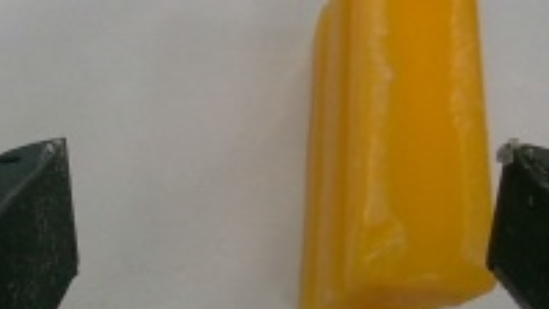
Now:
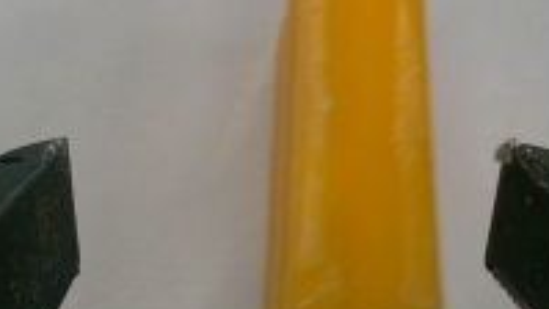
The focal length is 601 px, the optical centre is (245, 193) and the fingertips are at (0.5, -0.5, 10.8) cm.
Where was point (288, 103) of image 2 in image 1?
[339, 80]
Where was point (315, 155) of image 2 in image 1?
[379, 122]
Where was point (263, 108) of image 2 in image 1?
[300, 94]
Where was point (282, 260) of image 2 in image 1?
[338, 224]
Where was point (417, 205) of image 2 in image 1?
[474, 171]
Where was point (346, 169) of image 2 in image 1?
[407, 135]
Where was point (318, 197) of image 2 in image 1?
[382, 159]
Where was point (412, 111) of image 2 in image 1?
[467, 85]
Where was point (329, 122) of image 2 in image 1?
[391, 91]
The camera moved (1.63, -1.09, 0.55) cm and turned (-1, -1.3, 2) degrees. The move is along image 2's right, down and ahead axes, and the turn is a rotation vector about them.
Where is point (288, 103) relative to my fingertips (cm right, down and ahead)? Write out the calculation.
Match in image 1: (339, 80)
Lens distortion: small
Corrected for the turn = (339, 80) rotated by (1, 1.3, -2) degrees = (349, 65)
Shift in x = 349 − 288 = 61 px
Pixels from centre = 349 − 245 = 104 px
Depth = (focal length × move right − pixels from centre × move ahead) ÷ shift = (601 × 1.63 − 104 × 0.55) ÷ 61 = (979.63 − 57.2) ÷ 61 = 922.43 ÷ 61 = 15.1 cm
Right of the camera = (x − centre x) × depth ÷ focal length = (288 − 245) × 15.1 ÷ 601 = 1.1 cm
Down from the camera = (y − centre y) × depth ÷ focal length = (103 − 193) × 15.1 ÷ 601 = -2.3 cm
From the fingertips = (right, down, depth) − fingertips = (1.1, -2.3, 15.1) − (0.5, -0.5, 10.8) = (0.6, -1.8, 4.3) cm
Between the fingers? no
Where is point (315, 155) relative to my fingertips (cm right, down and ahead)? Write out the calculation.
Match in image 1: (379, 122)
Lens distortion: small
Corrected for the turn = (379, 122) rotated by (1, 1.3, -2) degrees = (391, 106)
Shift in x = 391 − 315 = 76 px
Pixels from centre = 391 − 245 = 146 px
Depth = (focal length × move right − pixels from centre × move ahead) ÷ shift = (601 × 1.63 − 146 × 0.55) ÷ 76 = (979.63 − 80.3) ÷ 76 = 899.33 ÷ 76 = 11.8 cm
Right of the camera = (x − centre x) × depth ÷ focal length = (315 − 245) × 11.8 ÷ 601 = 1.4 cm
Down from the camera = (y − centre y) × depth ÷ focal length = (155 − 193) × 11.8 ÷ 601 = -0.7 cm
From the fingertips = (right, down, depth) − fingertips = (1.4, -0.7, 11.8) − (0.5, -0.5, 10.8) = (0.9, -0.2, 1.0) cm
Between the fingers? maybe
